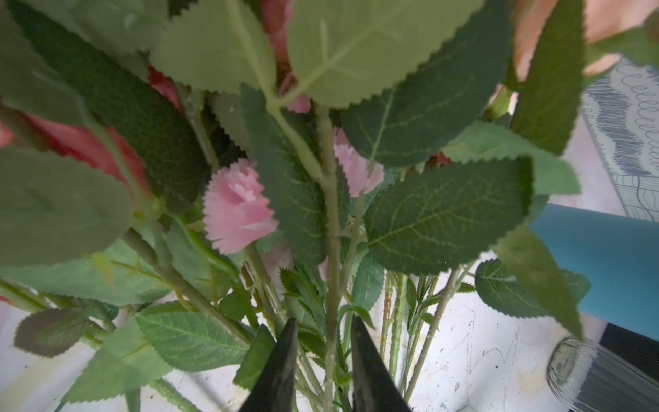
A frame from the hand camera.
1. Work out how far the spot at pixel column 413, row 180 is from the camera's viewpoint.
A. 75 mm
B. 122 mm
A
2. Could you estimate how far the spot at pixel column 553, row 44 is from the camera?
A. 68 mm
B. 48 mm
A
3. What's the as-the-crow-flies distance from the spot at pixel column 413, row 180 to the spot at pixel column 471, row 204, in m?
0.018 m
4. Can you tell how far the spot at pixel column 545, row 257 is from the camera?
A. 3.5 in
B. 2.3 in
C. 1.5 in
A
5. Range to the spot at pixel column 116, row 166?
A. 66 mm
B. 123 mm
A
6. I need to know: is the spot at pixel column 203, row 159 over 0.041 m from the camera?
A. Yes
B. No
A
